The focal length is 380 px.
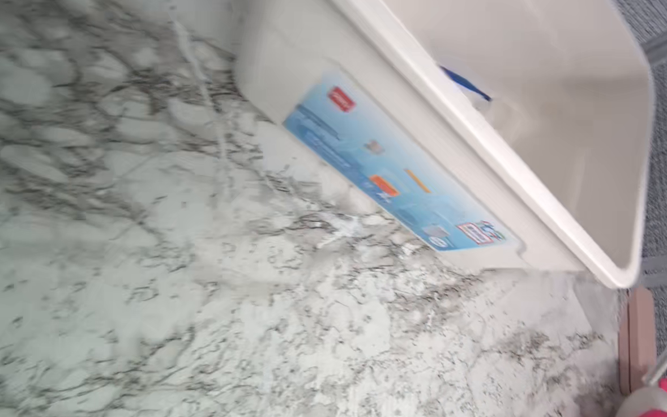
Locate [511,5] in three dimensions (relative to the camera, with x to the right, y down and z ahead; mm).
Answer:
(169, -179, 343)

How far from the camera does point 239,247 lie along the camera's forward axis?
29.9 centimetres

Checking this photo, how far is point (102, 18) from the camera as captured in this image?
29.3 centimetres

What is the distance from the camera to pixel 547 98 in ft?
1.27

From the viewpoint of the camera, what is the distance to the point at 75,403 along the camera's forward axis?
0.24m

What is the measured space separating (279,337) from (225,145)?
0.464 feet

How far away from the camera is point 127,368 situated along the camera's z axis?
0.26 m

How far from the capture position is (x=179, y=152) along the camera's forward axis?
296 mm

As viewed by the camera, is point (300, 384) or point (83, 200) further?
point (300, 384)

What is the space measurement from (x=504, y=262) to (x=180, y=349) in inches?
10.03

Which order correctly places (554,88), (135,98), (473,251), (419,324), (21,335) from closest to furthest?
(21,335) → (135,98) → (473,251) → (419,324) → (554,88)

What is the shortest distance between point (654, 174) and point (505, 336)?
0.54 m

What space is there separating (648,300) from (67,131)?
0.73 m

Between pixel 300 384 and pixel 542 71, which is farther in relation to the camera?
pixel 542 71

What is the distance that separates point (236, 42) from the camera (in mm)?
330

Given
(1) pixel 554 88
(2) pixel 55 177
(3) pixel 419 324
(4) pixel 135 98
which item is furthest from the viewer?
(1) pixel 554 88

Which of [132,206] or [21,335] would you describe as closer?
[21,335]

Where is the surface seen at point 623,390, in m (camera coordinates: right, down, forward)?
(0.441, 0.260, 0.489)

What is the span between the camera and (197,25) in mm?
320

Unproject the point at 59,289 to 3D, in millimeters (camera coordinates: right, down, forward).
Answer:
(-153, 45, 253)

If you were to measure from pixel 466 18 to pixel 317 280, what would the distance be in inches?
11.06

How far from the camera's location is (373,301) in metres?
0.34

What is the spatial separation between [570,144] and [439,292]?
7.80 inches
